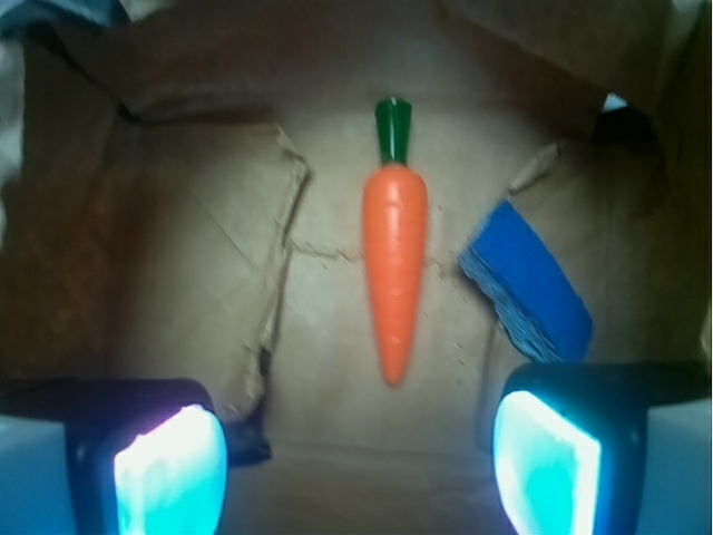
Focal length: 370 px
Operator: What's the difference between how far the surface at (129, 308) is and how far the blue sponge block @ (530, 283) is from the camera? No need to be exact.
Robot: Around 34 mm.
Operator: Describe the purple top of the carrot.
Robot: The carrot's top is green, not purple.
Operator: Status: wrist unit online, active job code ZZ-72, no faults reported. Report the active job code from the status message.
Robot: ZZ-72
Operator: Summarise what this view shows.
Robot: An orange toy-like carrot lies on a creased brown surface that looks like cardboard or paper, with a blue block-like piece beside it. Two dark gripper fingers with glowing cyan and violet patches reach in from the bottom corners.
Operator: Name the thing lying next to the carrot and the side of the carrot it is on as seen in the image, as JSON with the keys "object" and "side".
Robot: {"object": "blue block-like piece", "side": "right"}
